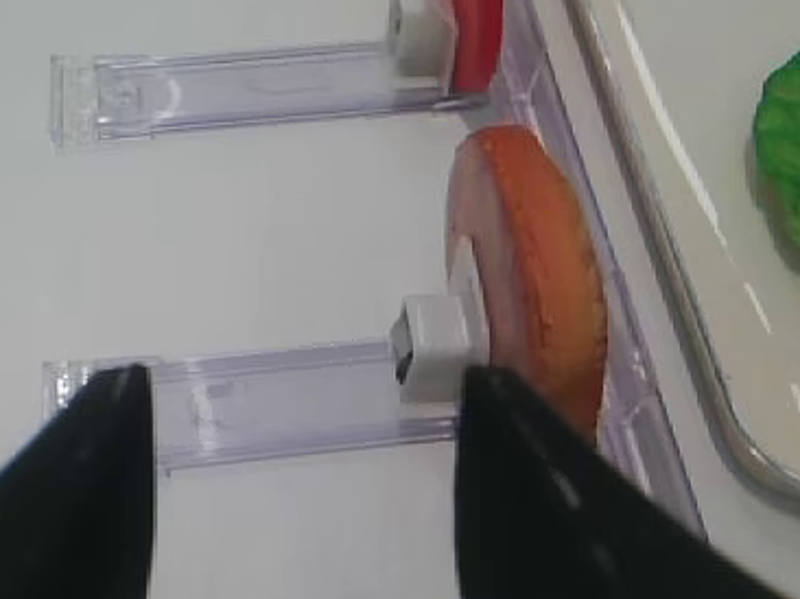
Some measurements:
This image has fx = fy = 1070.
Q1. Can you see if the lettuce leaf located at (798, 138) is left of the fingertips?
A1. no

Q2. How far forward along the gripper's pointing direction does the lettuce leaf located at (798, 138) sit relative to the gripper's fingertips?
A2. Around 24.3 cm forward.

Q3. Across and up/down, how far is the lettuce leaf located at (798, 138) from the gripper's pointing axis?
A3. It's 17.4 cm right and 5.8 cm down in the gripper's frame.

